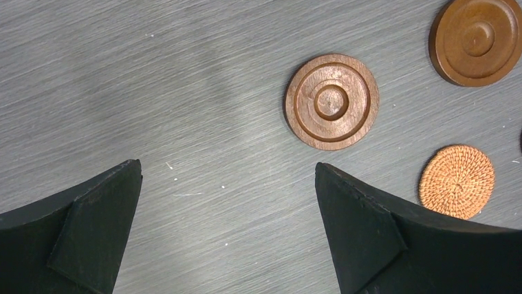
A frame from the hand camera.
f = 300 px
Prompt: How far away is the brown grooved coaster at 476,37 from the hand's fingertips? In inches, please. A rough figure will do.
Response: 14 in

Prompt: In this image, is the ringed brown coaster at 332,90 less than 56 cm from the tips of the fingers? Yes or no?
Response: yes

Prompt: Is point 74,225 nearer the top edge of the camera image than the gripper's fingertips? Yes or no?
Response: no

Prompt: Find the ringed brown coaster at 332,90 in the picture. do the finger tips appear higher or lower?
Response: lower

